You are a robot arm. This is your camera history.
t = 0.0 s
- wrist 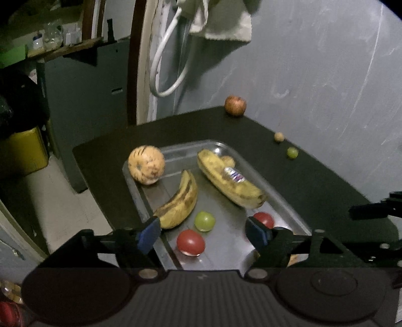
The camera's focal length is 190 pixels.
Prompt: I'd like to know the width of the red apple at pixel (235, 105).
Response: 6.3cm.

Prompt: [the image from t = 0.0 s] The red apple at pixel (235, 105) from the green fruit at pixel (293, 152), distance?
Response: 20.8cm.

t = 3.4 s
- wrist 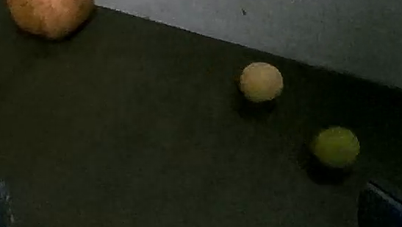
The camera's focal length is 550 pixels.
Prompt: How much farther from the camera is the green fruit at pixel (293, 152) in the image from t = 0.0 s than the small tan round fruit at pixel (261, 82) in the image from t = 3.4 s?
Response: 5.8cm.

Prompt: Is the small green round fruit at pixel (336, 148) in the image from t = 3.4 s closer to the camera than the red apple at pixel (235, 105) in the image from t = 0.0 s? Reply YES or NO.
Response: YES.

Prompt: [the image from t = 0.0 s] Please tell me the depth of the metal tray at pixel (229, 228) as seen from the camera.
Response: 24.0cm.

